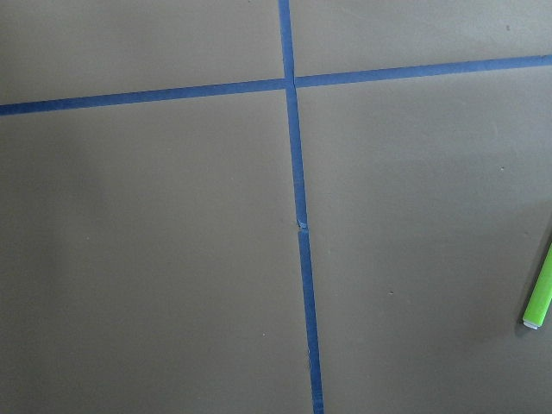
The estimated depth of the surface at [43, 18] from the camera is 15 inches.
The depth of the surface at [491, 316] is 15 inches.
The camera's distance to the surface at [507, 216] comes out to 15 inches.
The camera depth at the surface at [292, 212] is 15 inches.
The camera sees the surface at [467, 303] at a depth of 15 inches.
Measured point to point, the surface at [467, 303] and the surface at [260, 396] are 8 inches apart.
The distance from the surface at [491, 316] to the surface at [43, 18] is 20 inches.
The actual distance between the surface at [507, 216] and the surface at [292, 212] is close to 8 inches.
